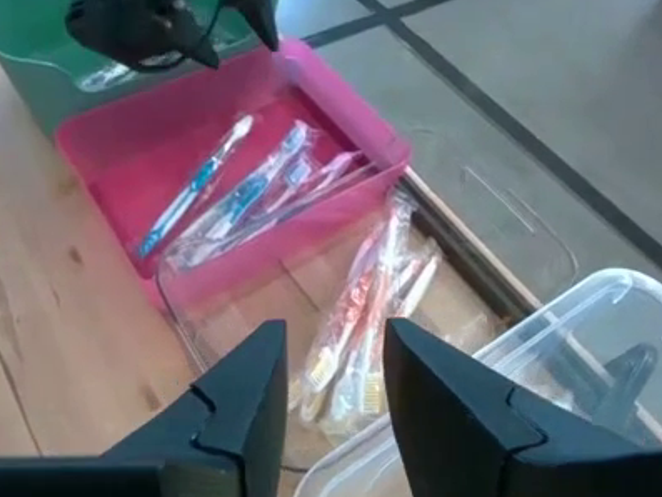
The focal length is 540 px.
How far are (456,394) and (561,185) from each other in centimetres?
183.4

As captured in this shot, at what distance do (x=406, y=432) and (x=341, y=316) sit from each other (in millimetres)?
318

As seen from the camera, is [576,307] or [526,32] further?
[526,32]

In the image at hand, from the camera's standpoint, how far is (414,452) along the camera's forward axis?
90 millimetres

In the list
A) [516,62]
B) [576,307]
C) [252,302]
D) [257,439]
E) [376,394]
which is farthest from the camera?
[516,62]

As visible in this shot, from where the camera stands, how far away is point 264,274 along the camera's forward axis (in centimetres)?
46.3

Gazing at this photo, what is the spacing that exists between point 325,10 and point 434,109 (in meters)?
0.633

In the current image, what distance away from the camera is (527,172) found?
1.770 m

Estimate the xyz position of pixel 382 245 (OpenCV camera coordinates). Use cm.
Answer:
(4.1, -0.2, 44.8)

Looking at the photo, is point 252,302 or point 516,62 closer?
point 252,302

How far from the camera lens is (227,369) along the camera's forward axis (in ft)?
0.262

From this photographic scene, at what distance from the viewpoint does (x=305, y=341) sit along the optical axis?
17.09 inches

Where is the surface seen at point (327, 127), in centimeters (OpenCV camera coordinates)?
(-0.4, -12.1, 55.0)

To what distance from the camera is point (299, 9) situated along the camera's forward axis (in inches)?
83.30

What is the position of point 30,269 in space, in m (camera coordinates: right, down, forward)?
(-0.251, 0.017, 0.438)

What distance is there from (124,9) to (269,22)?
10.0cm

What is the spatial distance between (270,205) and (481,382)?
416 millimetres

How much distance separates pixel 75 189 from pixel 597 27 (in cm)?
234.5

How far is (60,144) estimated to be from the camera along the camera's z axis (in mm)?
434

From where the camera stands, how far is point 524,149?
5.993ft

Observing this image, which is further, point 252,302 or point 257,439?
point 252,302

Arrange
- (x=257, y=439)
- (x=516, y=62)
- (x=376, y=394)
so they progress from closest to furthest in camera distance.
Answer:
(x=257, y=439), (x=376, y=394), (x=516, y=62)

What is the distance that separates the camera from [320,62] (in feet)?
1.726
